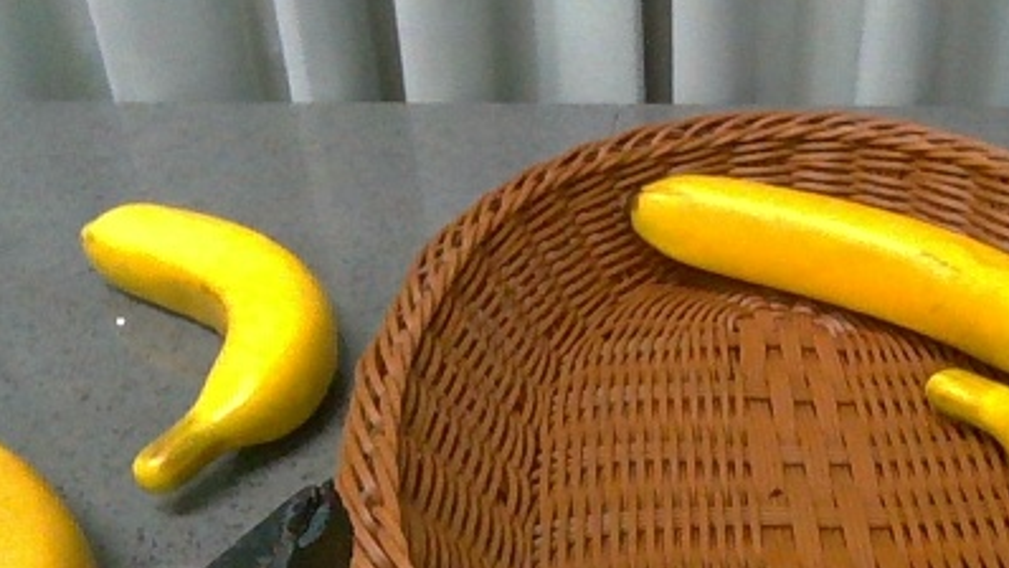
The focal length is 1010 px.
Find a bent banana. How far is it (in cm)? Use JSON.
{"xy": [901, 270], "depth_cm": 36.5}
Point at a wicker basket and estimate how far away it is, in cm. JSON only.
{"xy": [662, 503], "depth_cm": 31.0}
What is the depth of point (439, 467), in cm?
27.9
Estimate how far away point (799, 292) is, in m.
0.39
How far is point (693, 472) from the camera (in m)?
0.32
